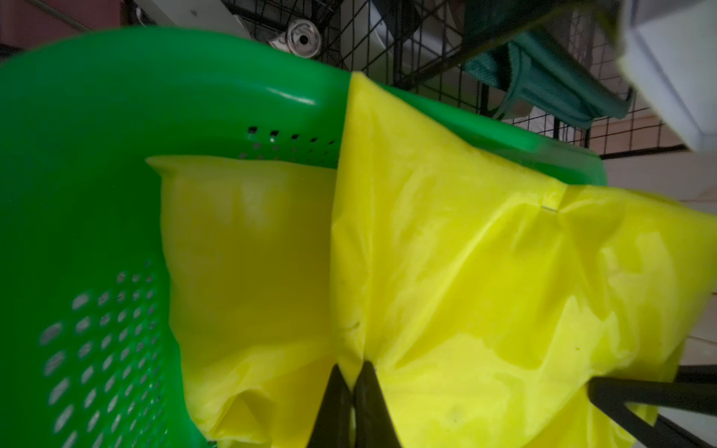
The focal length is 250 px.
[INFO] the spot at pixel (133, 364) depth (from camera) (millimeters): 123
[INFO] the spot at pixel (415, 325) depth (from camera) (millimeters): 103
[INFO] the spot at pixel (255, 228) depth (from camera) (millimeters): 118
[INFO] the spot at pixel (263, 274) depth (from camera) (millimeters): 122
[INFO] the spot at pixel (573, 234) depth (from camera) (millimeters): 131
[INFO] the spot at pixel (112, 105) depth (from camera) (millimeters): 74
